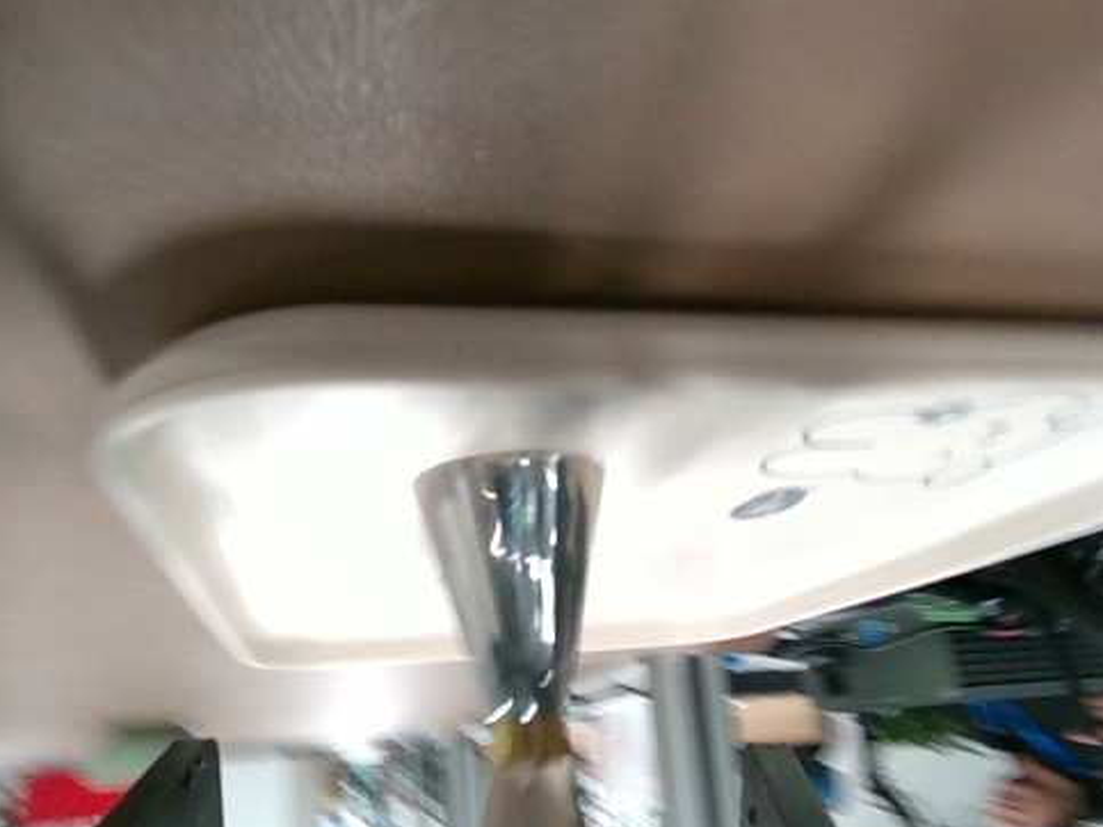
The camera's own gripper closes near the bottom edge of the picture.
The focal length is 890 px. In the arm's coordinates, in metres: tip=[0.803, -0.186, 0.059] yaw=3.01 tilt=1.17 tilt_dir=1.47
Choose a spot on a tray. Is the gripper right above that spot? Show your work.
Tray: at (711, 451)
Spot straight below the gripper: (481, 794)
Gap right in the picture ≈ 0.050 m
Gap up in the picture ≈ 0.009 m
Picture right, in the arm's axes = (cos(yaw), sin(yaw)) = (cos(3.01), sin(3.01)) = (-0.991, 0.131)
Picture up, in the arm's axes = (-sin(yaw), cos(yaw)) = (-0.131, -0.991)
Move = gap right × picture right + gap up × picture up = 0.050 × (-0.991, 0.131) + 0.009 × (-0.131, -0.991) = (-0.051, -0.002) m
New position = tip + move = (0.803, -0.186) + (-0.051, -0.002) = (0.752, -0.188) m
Length of the move = √((-0.051)² + (-0.002)²) = 0.051 m
Lined up (within 0.02 m)? 0.051 ≥ 0.02, so no
